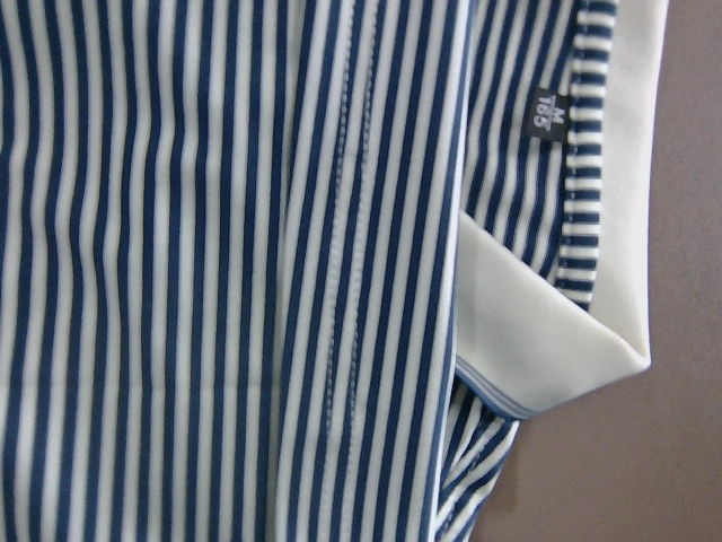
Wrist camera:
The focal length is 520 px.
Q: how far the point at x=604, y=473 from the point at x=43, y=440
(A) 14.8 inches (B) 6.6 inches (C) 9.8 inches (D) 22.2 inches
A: (B) 6.6 inches
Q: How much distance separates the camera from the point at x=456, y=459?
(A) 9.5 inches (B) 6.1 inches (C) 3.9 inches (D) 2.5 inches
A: (B) 6.1 inches
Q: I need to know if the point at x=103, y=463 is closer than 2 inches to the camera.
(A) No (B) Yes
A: (A) No
